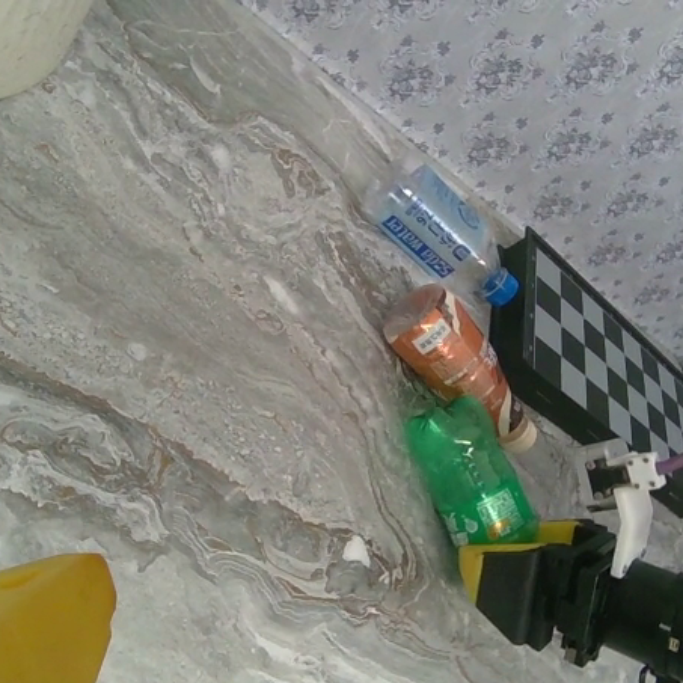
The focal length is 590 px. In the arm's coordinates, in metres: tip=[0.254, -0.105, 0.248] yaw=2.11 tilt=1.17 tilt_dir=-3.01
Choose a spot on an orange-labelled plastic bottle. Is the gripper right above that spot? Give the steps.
Orange-labelled plastic bottle: pixel (444, 339)
Going straight down, the gripper lands at: (17, 670)
Offset right in the picture ≈ 0.197 m
Offset up in the picture ≈ 0.221 m
Picture right, in the arm's axes = (cos(yaw), sin(yaw)) = (cos(2.11), sin(2.11)) = (-0.513, 0.858)
Picture up, in the arm's axes = (-sin(yaw), cos(yaw)) = (-0.858, -0.513)
Move = offset right × picture right + offset up × picture up = 0.197 × (-0.513, 0.858) + 0.221 × (-0.858, -0.513) = (-0.291, 0.056) m
Target = tip + move = (0.254, -0.105) + (-0.291, 0.056) = (-0.037, -0.049) m
Length of the move = √((-0.291)² + 0.056²) = 0.296 m
Lined up (within 0.02 m)? 0.296 ≥ 0.02, so no
